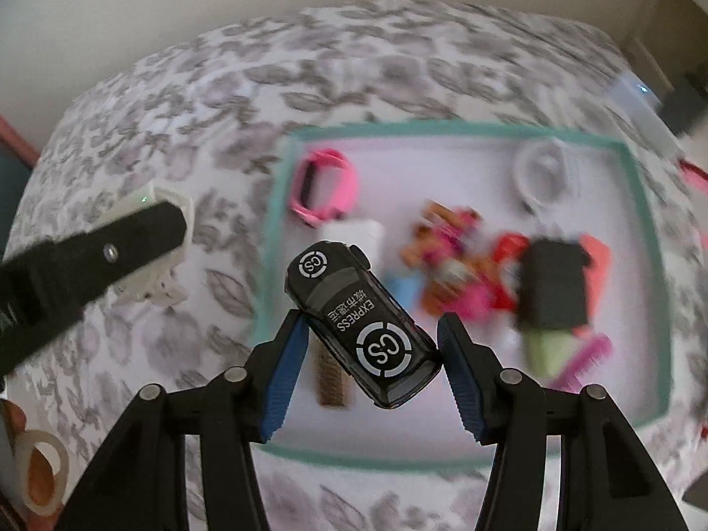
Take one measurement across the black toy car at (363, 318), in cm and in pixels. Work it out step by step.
True size: about 3.1 cm
Endpoints: (326, 349), (392, 296)
Size in pixels = sqrt((392 - 326)^2 + (349 - 296)^2) = 85 px
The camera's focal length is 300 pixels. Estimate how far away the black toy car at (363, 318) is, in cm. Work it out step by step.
Depth = focal length * true size / size in pixels = 300 * 3.1 / 85 = 10.9 cm
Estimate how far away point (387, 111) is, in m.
0.261
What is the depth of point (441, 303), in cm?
16.7
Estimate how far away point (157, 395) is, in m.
0.061
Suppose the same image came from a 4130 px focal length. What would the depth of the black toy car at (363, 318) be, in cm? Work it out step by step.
Depth = focal length * true size / size in pixels = 4130 * 3.1 / 85 = 150.6 cm
